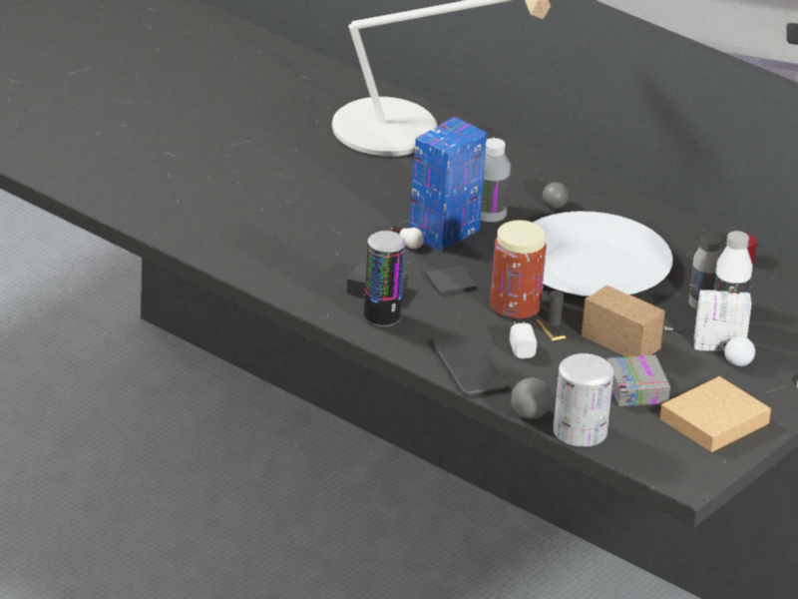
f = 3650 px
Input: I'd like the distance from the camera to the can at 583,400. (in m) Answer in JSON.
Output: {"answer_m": 4.97}
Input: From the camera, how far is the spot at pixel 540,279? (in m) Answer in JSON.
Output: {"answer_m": 5.25}
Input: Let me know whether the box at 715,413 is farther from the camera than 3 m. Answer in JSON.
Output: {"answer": true}
